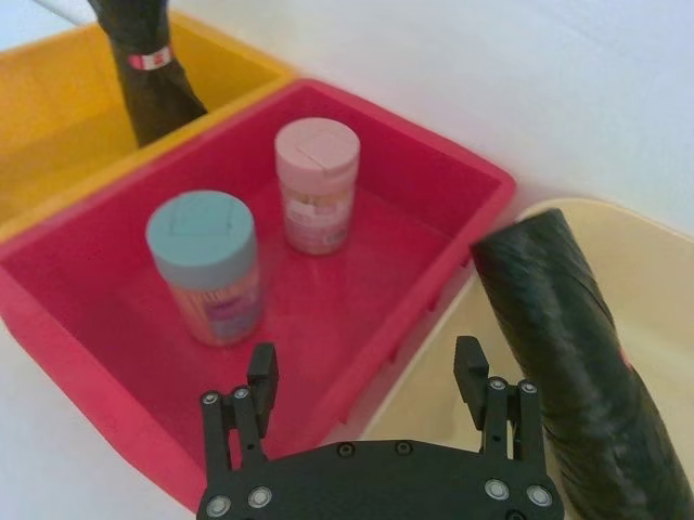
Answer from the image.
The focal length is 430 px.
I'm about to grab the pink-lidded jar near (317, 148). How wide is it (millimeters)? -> 44
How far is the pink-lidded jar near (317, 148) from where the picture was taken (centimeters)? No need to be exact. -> 24
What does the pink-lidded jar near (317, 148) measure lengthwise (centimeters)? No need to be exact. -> 9
